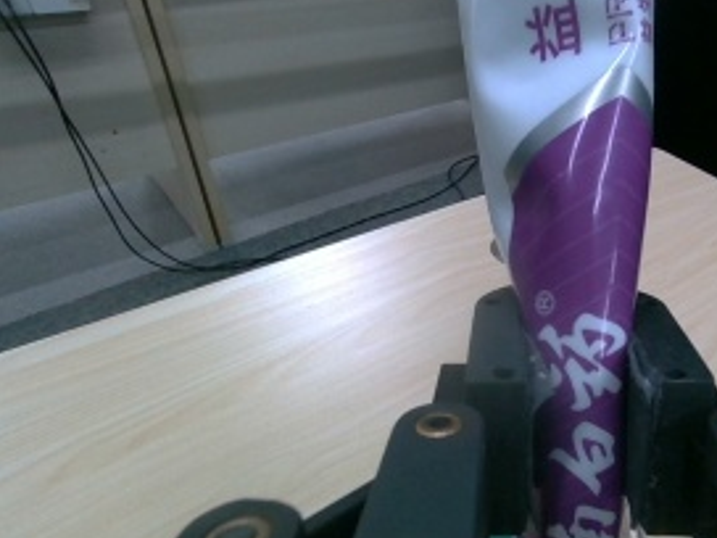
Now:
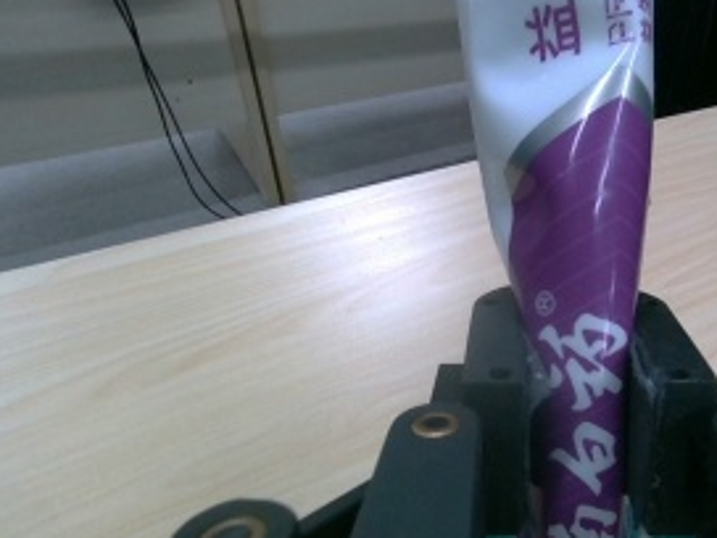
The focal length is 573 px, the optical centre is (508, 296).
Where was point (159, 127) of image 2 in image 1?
[84, 179]
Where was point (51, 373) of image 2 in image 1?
[8, 462]
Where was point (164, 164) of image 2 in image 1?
[91, 214]
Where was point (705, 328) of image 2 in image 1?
hidden
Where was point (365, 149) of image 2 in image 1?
[300, 184]
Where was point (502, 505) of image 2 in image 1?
on the gripper
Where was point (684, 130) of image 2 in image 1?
hidden
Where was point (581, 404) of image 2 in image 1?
moved
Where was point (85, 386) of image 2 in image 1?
[42, 472]
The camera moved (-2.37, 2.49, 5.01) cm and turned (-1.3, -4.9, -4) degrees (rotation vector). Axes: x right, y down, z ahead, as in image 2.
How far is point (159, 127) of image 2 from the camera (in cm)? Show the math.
Same point in image 1: (84, 179)
Lens distortion: small
With the camera's turn undone = (84, 179) rotated by (1.3, 4.9, 4) degrees = (162, 146)
Disparity in y = 146 - 127 = 19 px
Pixels from centre = 146 - 296 = -150 px
Depth = (focal length · move down - pixels from centre · move ahead) / disparity = (573 · 2.49 - (-150) · 5.01) / 19 = (1426.77 - (-751.5)) / 19 = 2178.27 / 19 = 114.6 cm
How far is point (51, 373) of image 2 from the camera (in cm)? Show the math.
Same point in image 1: (8, 462)
Lens distortion: small
With the camera's turn undone = (8, 462) rotated by (1.3, 4.9, 4) degrees = (82, 406)
Disparity in y = 406 - 373 = 33 px
Pixels from centre = 406 - 296 = 110 px
Depth = (focal length · move down - pixels from centre · move ahead) / disparity = (573 · 2.49 - 110 · 5.01) / 33 = (1426.77 - 551.1) / 33 = 875.67 / 33 = 26.5 cm
